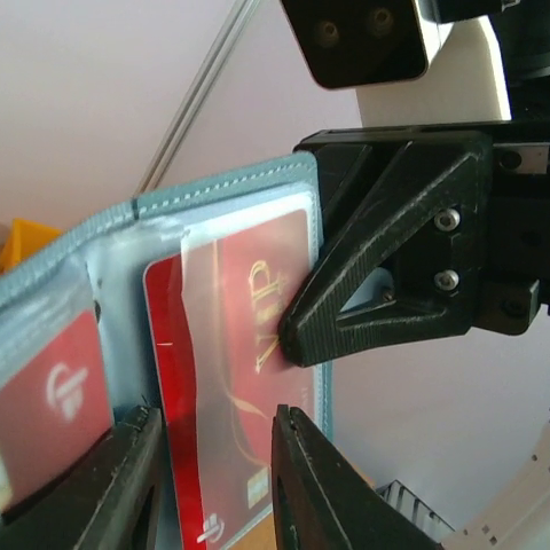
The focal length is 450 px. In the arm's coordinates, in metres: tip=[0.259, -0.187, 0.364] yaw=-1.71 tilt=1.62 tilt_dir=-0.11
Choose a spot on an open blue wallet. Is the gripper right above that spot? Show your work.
Open blue wallet: pixel (217, 189)
Going straight down, the gripper lands at: (198, 454)
Offset right in the image ≈ -0.024 m (measured in the arm's xy plane; from this camera angle, the point appears right of the landing spot)
Offset up in the image ≈ 0.017 m
Image right, in the arm's axes = (cos(yaw), sin(yaw)) = (cos(-1.71), sin(-1.71)) = (-0.139, -0.990)
Image up, in the arm's axes = (-sin(yaw), cos(yaw)) = (0.990, -0.139)
Move = offset right × image right + offset up × image up = -0.024 × (-0.139, -0.990) + 0.017 × (0.990, -0.139) = (0.020, 0.021) m
Goal = tip + move = (0.259, -0.187) + (0.020, 0.021) = (0.279, -0.166) m
Distance to move = √(0.020² + 0.021²) = 0.029 m
Lined up (within 0.02 m)? 0.029 ≥ 0.02, so no
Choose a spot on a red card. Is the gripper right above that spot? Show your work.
Red card: pixel (228, 298)
Going straight down, the gripper lands at: (198, 454)
Offset right in the image ≈ -0.009 m (measured in the arm's xy plane; from this camera angle, the point appears right of the landing spot)
Offset up in the image ≈ 0.015 m
Image right, in the arm's axes = (cos(yaw), sin(yaw)) = (cos(-1.71), sin(-1.71)) = (-0.139, -0.990)
Image up, in the arm's axes = (-sin(yaw), cos(yaw)) = (0.990, -0.139)
Move = offset right × image right + offset up × image up = -0.009 × (-0.139, -0.990) + 0.015 × (0.990, -0.139) = (0.016, 0.007) m
Goal = tip + move = (0.259, -0.187) + (0.016, 0.007) = (0.275, -0.180) m
Distance to move = √(0.016² + 0.007²) = 0.017 m
Lined up (within 0.02 m)? 0.017 < 0.02, so yes
